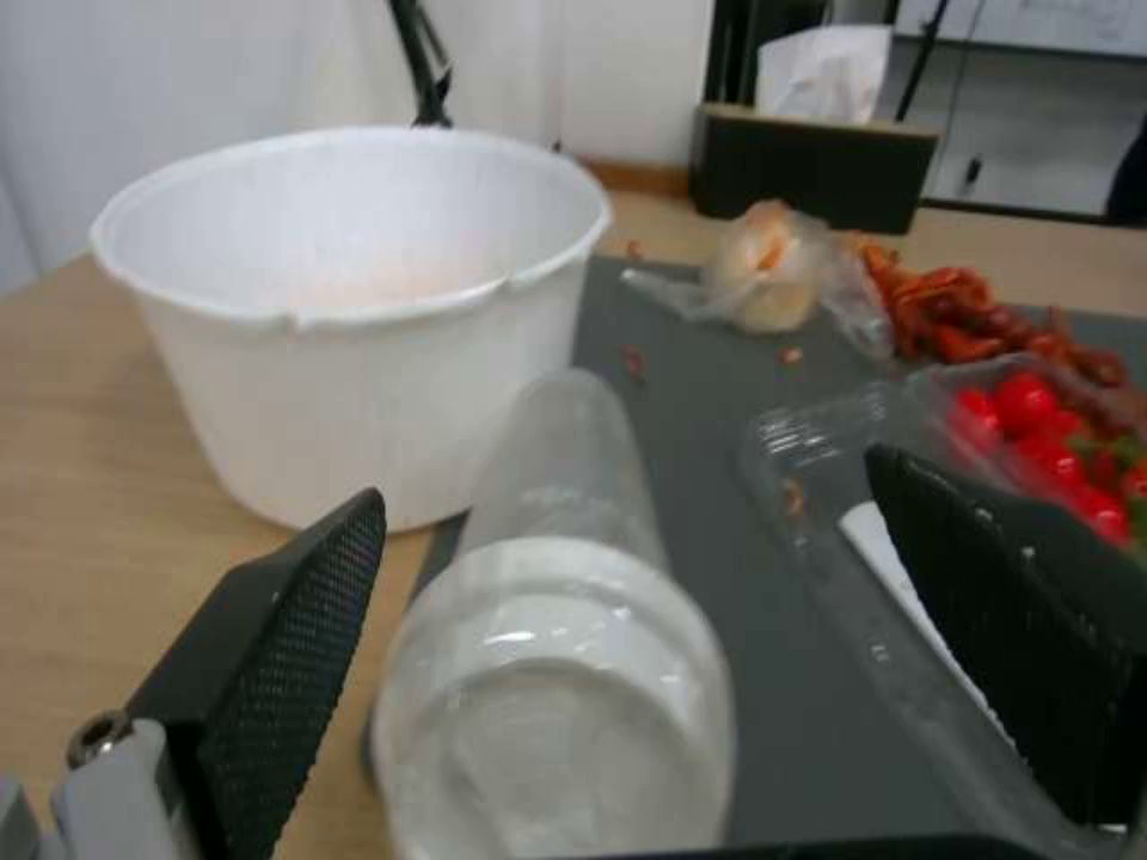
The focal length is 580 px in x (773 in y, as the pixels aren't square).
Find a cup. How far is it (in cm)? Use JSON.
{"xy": [562, 622], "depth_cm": 11.9}
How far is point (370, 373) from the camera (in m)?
0.209
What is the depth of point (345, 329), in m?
0.195
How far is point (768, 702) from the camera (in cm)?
21.3
